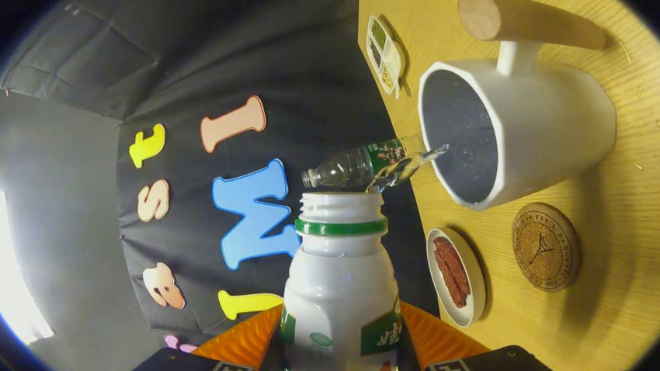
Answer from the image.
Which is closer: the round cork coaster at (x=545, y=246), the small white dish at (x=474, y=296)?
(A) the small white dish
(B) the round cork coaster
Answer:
B
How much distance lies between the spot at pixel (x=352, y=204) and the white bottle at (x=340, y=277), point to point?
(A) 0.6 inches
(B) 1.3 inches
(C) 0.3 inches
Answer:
B
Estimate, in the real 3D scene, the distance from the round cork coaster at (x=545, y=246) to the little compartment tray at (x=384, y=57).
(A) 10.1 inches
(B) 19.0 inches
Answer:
B
